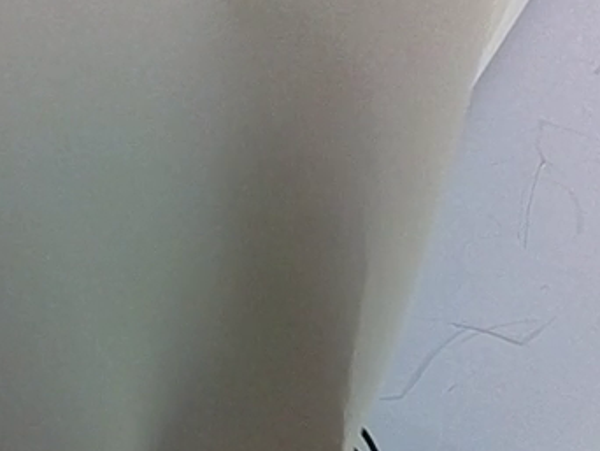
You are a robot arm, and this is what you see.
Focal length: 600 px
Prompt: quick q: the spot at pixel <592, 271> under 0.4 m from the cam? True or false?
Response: false

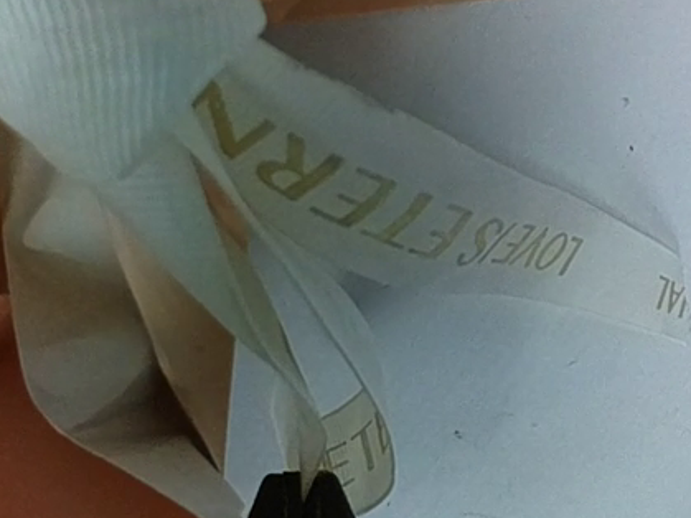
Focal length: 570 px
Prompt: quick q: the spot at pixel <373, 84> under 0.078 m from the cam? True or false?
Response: false

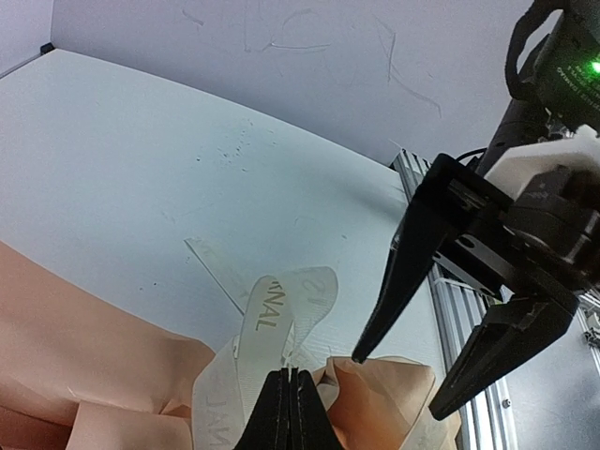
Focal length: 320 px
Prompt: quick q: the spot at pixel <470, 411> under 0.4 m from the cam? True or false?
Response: true

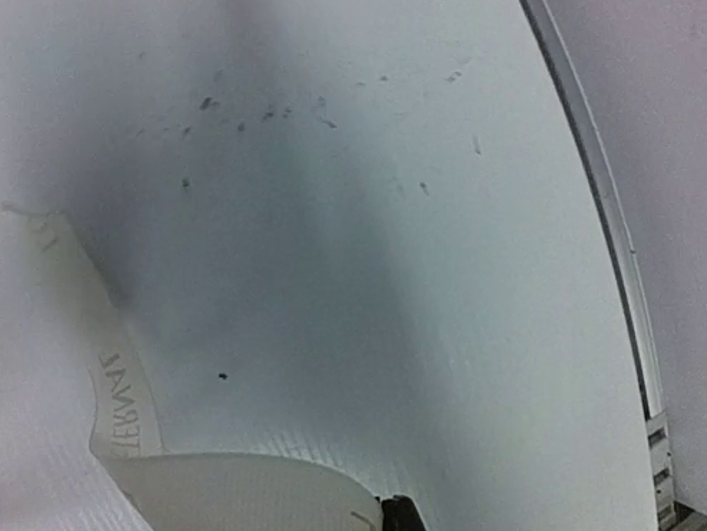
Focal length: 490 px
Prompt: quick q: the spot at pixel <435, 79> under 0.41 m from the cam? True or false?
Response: true

